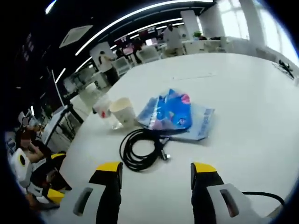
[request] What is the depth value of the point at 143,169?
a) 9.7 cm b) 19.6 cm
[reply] b
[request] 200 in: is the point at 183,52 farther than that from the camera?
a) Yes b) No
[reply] b
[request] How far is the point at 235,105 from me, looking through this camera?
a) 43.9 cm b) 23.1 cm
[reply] b
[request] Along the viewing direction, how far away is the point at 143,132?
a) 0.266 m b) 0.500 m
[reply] a
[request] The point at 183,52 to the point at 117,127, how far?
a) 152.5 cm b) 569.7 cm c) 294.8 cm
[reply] c
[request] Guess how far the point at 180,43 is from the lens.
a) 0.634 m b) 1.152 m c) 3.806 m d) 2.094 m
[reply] d
